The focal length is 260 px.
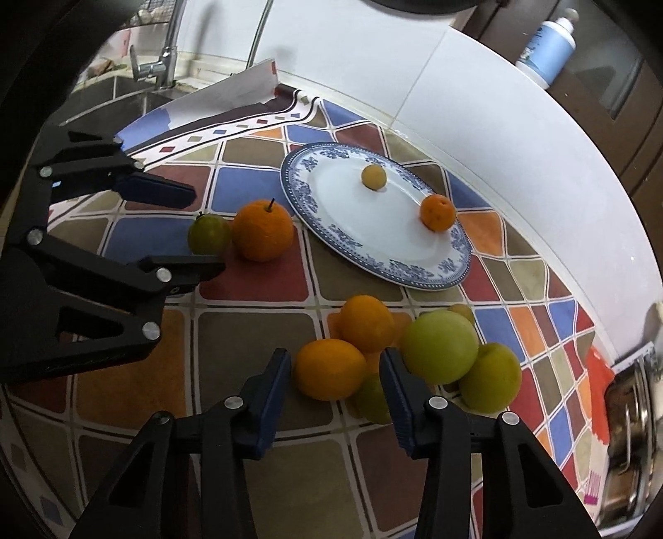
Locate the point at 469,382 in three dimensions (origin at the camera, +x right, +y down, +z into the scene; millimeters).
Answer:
(89, 65, 144)

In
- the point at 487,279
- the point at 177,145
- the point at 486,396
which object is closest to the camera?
the point at 486,396

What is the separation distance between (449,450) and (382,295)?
143 millimetres

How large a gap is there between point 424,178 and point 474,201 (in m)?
0.080

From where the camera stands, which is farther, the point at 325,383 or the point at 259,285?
the point at 259,285

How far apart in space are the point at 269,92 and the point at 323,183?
254mm

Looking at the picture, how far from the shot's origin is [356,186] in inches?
10.24

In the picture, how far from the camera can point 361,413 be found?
0.129 meters

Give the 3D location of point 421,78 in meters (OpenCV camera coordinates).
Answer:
(0.122, -0.293, 0.260)

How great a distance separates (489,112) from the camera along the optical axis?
24.4 centimetres

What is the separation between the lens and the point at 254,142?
253mm

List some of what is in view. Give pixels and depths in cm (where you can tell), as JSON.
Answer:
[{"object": "blue-and-white bottle", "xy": [547, 50]}, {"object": "tap", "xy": [162, 58]}, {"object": "small green fruit", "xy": [208, 234], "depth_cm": 13.5}, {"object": "blue-and-white plate", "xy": [332, 199], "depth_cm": 23.0}, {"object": "big orange", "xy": [262, 230], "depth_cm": 14.3}]

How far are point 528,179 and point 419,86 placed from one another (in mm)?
209

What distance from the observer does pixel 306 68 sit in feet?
1.029

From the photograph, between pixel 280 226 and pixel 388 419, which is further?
pixel 280 226

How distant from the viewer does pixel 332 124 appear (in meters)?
0.337

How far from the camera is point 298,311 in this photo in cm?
15.5

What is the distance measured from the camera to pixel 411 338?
5.93 inches
